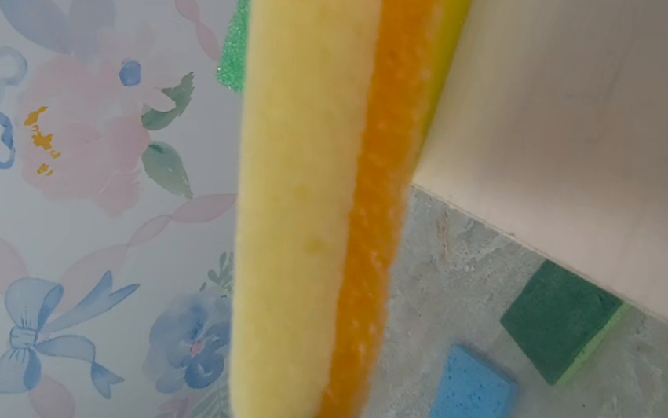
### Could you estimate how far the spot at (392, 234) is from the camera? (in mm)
around 70 mm

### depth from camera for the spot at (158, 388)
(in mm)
around 765 mm

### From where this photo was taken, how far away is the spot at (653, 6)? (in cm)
around 12.6 cm

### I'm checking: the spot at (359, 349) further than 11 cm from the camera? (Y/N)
N

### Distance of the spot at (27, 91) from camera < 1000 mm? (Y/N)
Y

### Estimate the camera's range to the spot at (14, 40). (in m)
around 0.531 m

